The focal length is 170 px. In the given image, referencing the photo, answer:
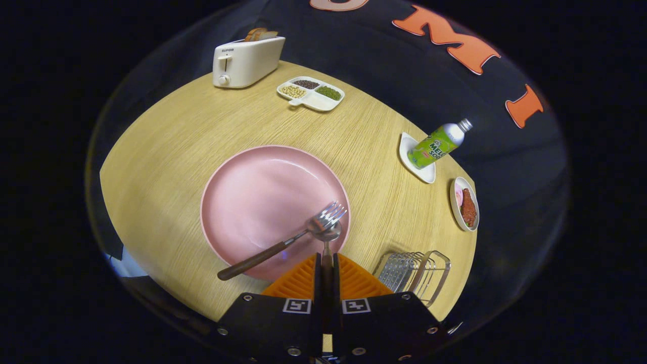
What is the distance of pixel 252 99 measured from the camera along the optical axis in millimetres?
290

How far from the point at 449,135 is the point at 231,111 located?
1.452 ft

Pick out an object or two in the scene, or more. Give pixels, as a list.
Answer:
- spoon (326, 237)

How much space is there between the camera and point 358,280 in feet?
0.310

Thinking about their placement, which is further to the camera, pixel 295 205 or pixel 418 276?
pixel 295 205

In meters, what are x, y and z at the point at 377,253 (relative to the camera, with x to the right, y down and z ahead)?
(0.083, 0.122, 0.245)

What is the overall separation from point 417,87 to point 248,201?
63.0 cm

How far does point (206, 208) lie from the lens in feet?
0.547

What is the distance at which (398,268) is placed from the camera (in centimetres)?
19.5

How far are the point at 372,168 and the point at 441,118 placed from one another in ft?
1.481

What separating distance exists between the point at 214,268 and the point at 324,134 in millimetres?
323

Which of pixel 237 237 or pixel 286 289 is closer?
pixel 286 289

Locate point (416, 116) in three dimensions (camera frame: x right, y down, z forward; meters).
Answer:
(0.338, -0.318, 0.510)

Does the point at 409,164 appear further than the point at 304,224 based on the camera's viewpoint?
Yes

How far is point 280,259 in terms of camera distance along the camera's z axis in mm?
181

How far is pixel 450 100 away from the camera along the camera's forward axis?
372 mm

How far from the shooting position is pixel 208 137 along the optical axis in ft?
0.748

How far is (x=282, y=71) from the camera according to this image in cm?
37.3
